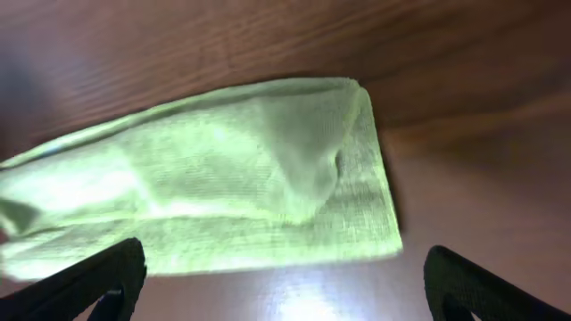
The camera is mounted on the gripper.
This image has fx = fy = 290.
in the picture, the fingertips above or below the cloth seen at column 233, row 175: Below
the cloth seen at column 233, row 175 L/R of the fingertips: Left
